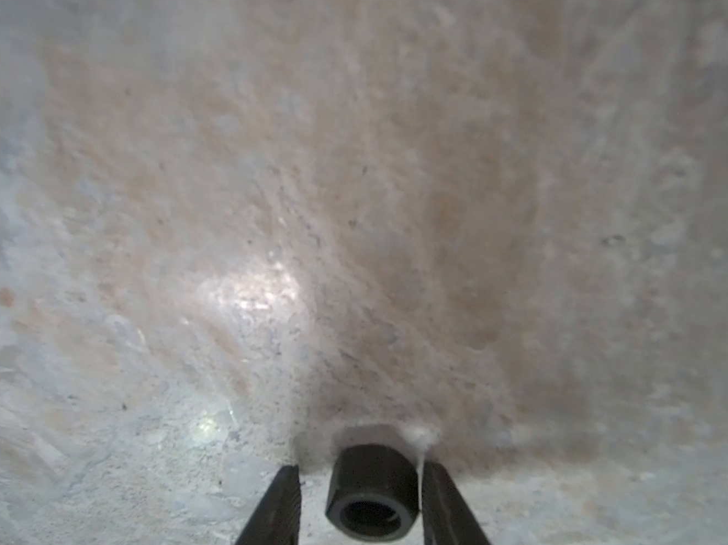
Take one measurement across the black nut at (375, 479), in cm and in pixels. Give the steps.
Physical size ~ 2.3 cm
Opposite edges: (367, 540), (381, 445)
Size in the image = sqrt((381 - 367)**2 + (540 - 445)**2) = 96 px
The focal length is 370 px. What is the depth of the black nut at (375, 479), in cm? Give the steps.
Distance from the camera = focal length * physical size / size in the image = 370 * 2.3 / 96 = 8.9 cm
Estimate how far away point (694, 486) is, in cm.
8.8
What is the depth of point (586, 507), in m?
0.097
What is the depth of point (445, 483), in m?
0.083
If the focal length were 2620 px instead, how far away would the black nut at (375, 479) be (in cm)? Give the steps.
Distance from the camera = focal length * physical size / size in the image = 2620 * 2.3 / 96 = 62.8 cm
